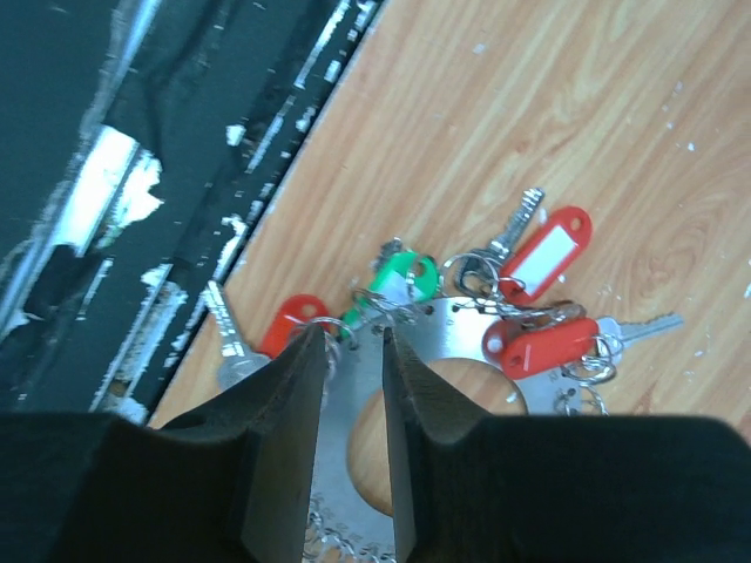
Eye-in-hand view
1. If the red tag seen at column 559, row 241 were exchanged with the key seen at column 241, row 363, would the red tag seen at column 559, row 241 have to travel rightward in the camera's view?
no
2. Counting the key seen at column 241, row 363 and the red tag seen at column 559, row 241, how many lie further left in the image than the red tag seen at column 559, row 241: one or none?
one
